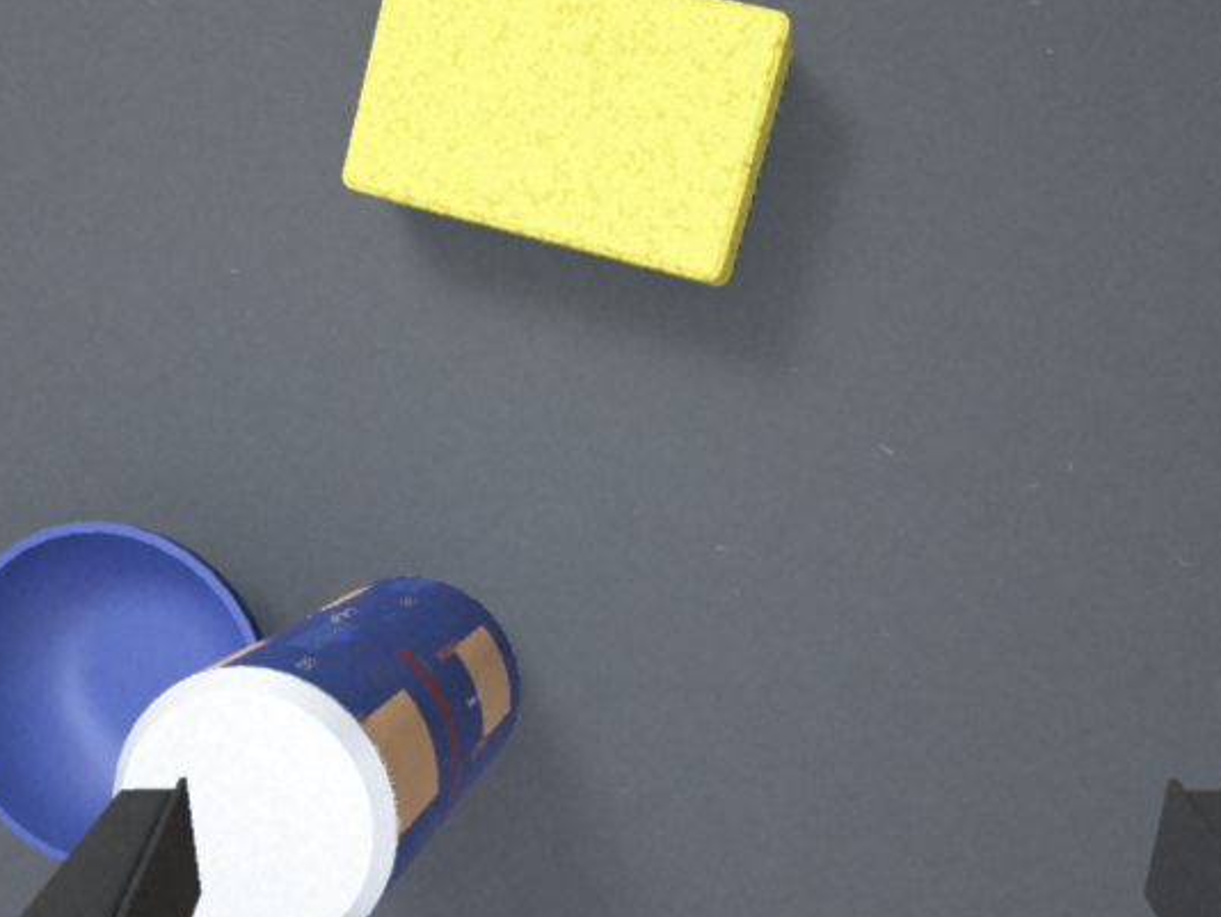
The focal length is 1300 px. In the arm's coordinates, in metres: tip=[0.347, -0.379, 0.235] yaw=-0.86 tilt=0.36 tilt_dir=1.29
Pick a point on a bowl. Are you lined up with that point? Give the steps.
Bowl: at (76, 666)
Going straight down, the gripper lands at: (780, 493)
Offset right in the picture ≈ -0.222 m
Offset up in the picture ≈ -0.060 m
Picture right, in the arm's axes = (cos(yaw), sin(yaw)) = (cos(-0.86), sin(-0.86)) = (0.652, -0.758)
Picture up, in the arm's axes = (-sin(yaw), cos(yaw)) = (0.758, 0.652)
Move = offset right × picture right + offset up × picture up = -0.222 × (0.652, -0.758) + (-0.060) × (0.758, 0.652) = (-0.190, 0.129) m
New position = tip + move = (0.347, -0.379) + (-0.190, 0.129) = (0.157, -0.250) m
Distance to move = √((-0.190)² + 0.129²) = 0.230 m
Lined up (within 0.02 m)? 0.230 ≥ 0.02, so no
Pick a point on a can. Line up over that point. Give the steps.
Can: at (328, 760)
Going straight down, the gripper lands at: (780, 493)
Offset right in the picture ≈ -0.090 m
Offset up in the picture ≈ -0.044 m
Picture right, in the arm's axes = (cos(yaw), sin(yaw)) = (cos(-0.86), sin(-0.86)) = (0.652, -0.758)
Picture up, in the arm's axes = (-sin(yaw), cos(yaw)) = (0.758, 0.652)
Move = offset right × picture right + offset up × picture up = -0.090 × (0.652, -0.758) + (-0.044) × (0.758, 0.652) = (-0.092, 0.040) m
New position = tip + move = (0.347, -0.379) + (-0.092, 0.040) = (0.255, -0.339) m
Distance to move = √((-0.092)² + 0.040²) = 0.100 m
Lined up before the move (within 0.02 m)? 0.100 ≥ 0.02, so no
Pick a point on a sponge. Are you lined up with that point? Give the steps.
Sponge: at (570, 106)
Going straight down, the gripper lands at: (780, 493)
Offset right in the picture ≈ -0.053 m
Offset up in the picture ≈ 0.104 m
Picture right, in the arm's axes = (cos(yaw), sin(yaw)) = (cos(-0.86), sin(-0.86)) = (0.652, -0.758)
Picture up, in the arm's axes = (-sin(yaw), cos(yaw)) = (0.758, 0.652)
Move = offset right × picture right + offset up × picture up = -0.053 × (0.652, -0.758) + 0.104 × (0.758, 0.652) = (0.044, 0.108) m
New position = tip + move = (0.347, -0.379) + (0.044, 0.108) = (0.391, -0.271) m
Distance to move = √(0.044² + 0.108²) = 0.117 m
Lined up (within 0.02 m)? 0.117 ≥ 0.02, so no
